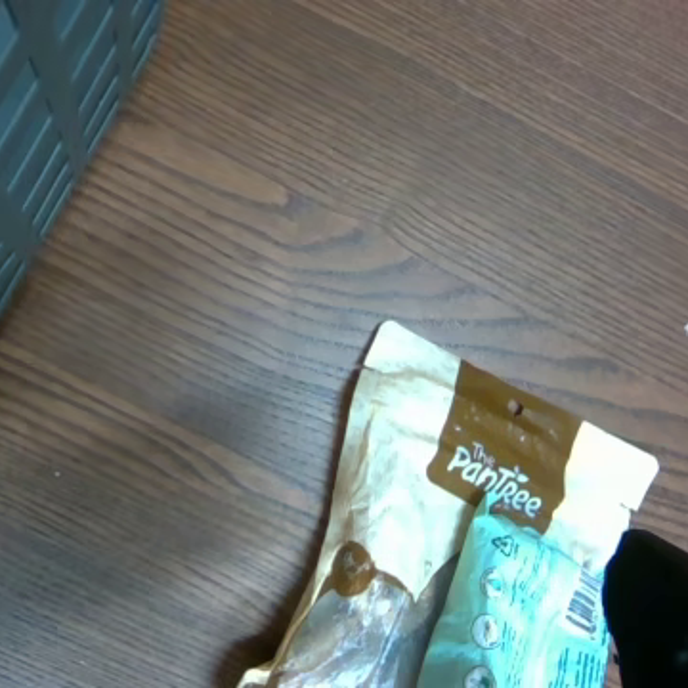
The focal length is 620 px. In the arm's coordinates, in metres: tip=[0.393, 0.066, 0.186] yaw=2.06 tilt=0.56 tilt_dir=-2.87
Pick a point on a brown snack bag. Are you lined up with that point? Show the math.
Brown snack bag: pixel (455, 440)
Where the gripper would land: (216, 455)
Offset right in the picture ~ 0.107 m
Offset up in the picture ~ 0.008 m
Picture right, in the arm's axes = (cos(yaw), sin(yaw)) = (cos(2.06), sin(2.06)) = (-0.470, 0.883)
Picture up, in the arm's axes = (-sin(yaw), cos(yaw)) = (-0.883, -0.470)
Move = offset right * picture right + offset up * picture up = 0.107 * (-0.470, 0.883) + 0.008 * (-0.883, -0.470) = (-0.057, 0.091) m
Target = tip + move = (0.393, 0.066) + (-0.057, 0.091) = (0.336, 0.157) m
Distance to move = sqrt((-0.057)**2 + 0.091**2) = 0.107 m
Lined up (within 0.02 m)? 0.107 >= 0.02, so no
